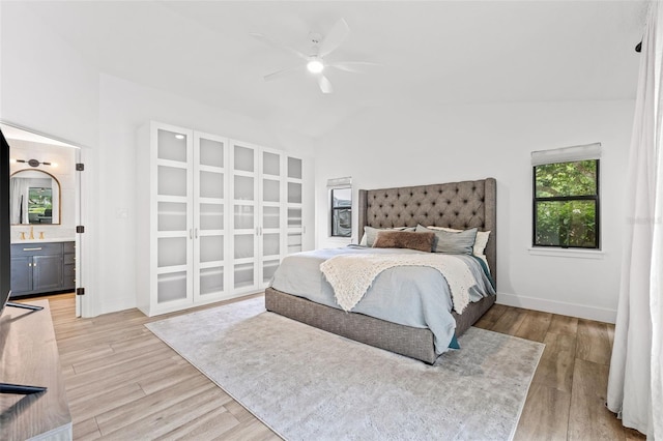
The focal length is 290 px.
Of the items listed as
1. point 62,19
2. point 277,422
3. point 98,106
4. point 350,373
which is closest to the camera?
point 277,422

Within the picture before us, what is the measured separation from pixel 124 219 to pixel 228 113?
2.16m

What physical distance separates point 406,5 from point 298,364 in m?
2.86

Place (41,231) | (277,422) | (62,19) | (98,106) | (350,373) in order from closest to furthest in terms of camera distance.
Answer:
(277,422), (350,373), (62,19), (98,106), (41,231)

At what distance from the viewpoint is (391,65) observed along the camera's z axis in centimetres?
324

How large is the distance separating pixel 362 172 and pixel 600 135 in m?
3.09

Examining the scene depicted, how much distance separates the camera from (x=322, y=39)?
2.74 meters

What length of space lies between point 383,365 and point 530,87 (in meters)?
3.23

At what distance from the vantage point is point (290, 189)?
5.05 metres

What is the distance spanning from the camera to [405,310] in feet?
7.50

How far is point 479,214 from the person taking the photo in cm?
383

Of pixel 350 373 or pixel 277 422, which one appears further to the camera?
pixel 350 373

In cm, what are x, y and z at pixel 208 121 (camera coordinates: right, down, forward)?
(-183, -148, 438)

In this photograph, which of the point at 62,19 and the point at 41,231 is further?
the point at 41,231

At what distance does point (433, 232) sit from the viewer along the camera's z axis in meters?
3.77

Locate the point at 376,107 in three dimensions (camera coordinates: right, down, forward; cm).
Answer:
(75, -189, 490)

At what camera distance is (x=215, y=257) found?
4.01 m

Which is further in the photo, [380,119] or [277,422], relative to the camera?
[380,119]

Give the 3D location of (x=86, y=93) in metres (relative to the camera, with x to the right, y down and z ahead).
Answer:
(-2.75, -1.43, 3.30)

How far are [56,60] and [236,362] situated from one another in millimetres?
3436

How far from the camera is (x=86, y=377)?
2.05 m

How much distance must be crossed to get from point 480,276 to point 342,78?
2912 mm

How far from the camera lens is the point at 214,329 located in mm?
2898
